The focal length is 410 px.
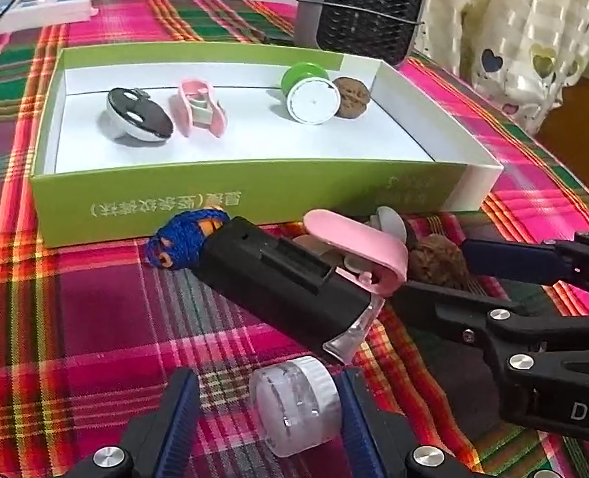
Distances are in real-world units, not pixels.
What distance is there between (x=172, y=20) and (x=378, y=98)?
0.25 m

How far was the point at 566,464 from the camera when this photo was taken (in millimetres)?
128

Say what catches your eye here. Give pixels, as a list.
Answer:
- small clear jar (296, 407)

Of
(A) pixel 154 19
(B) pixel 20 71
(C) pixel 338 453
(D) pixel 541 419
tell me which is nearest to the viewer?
(D) pixel 541 419

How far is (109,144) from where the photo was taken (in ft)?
0.66

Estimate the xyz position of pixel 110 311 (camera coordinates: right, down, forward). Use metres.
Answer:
(-0.065, 0.025, 0.133)

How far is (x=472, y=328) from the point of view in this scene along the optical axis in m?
0.13

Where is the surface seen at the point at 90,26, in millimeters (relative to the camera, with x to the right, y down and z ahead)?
(-203, -224, 345)

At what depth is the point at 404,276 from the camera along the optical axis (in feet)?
0.51

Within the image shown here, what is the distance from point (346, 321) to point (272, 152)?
125mm

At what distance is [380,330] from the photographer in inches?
6.20

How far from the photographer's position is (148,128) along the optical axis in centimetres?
19.3

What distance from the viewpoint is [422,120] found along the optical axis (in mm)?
276

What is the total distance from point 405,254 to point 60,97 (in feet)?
0.67

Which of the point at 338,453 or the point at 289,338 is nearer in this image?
the point at 338,453

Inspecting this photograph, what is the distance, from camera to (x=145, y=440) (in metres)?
0.08

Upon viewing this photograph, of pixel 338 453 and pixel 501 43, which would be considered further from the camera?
pixel 501 43

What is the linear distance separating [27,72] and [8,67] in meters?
0.03
